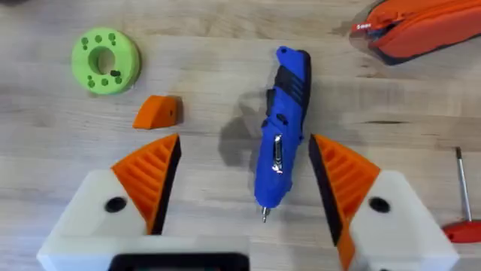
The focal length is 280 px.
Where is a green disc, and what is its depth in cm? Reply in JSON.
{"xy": [105, 61], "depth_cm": 38.5}
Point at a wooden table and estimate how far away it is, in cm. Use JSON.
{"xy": [195, 30], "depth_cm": 37.7}
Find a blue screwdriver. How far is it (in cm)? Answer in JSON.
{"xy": [282, 135], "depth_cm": 33.7}
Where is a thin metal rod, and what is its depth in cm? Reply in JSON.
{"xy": [462, 184], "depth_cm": 36.9}
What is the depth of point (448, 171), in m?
0.37
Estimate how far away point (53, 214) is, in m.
0.41
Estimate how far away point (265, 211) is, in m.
0.37
